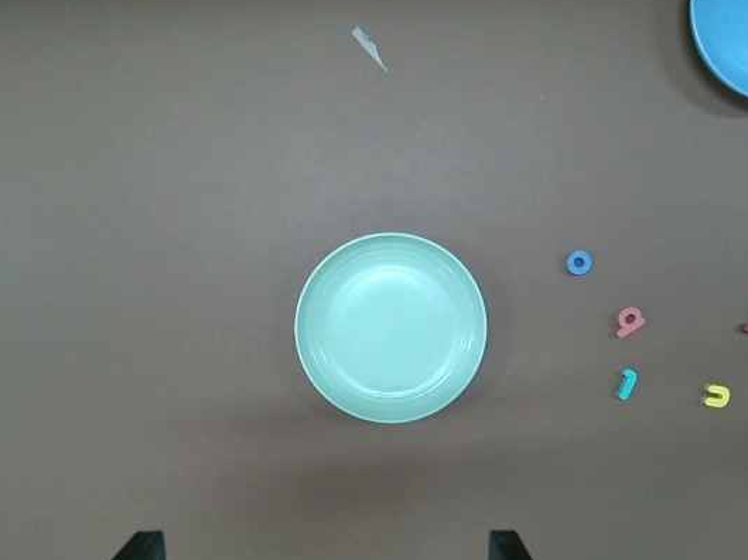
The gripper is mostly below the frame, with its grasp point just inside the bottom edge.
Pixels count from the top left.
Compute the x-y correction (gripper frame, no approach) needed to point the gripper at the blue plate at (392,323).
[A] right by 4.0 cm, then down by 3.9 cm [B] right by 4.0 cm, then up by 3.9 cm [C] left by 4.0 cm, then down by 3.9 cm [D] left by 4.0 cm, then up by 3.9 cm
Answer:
[B]
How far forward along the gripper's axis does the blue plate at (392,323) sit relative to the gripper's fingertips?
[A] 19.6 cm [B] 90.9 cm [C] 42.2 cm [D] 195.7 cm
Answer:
[C]
